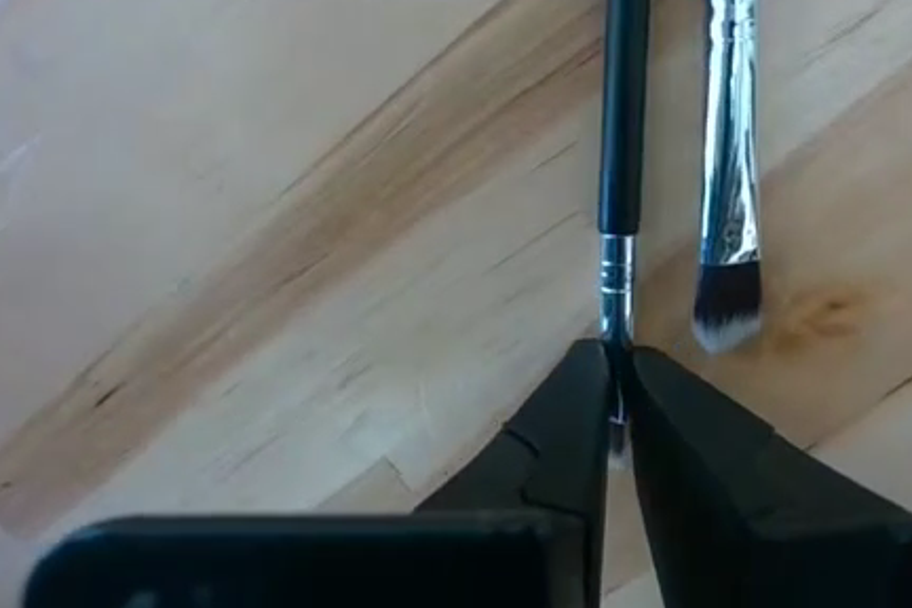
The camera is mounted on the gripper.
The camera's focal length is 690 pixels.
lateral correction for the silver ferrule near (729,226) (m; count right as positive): 0.012
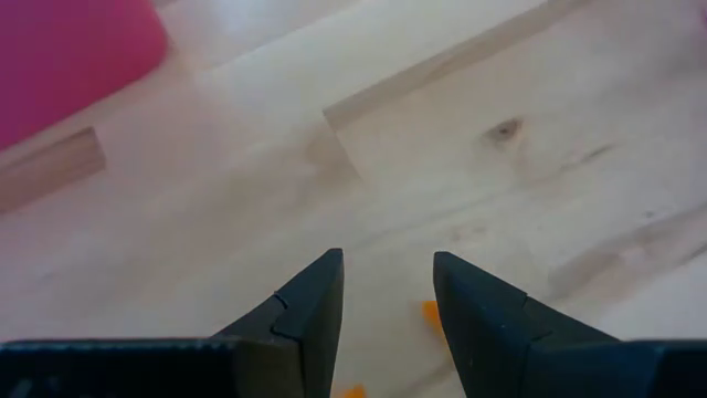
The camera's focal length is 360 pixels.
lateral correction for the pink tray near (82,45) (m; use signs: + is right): -0.118
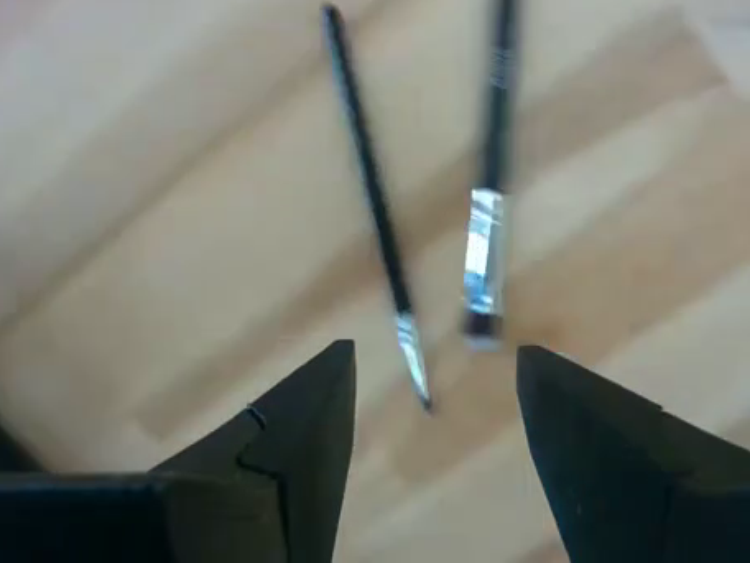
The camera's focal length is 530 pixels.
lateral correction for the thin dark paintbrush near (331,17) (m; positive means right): -0.030
